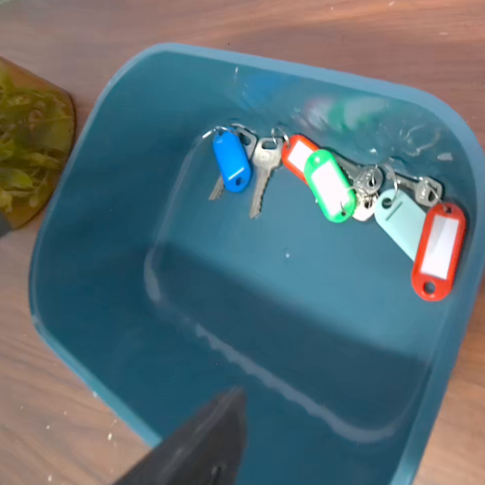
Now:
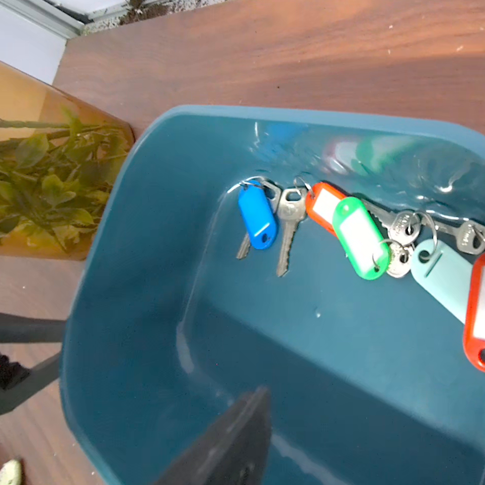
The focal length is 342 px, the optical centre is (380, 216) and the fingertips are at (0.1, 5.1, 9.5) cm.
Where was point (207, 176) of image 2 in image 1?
[183, 118]
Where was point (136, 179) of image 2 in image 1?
[112, 116]
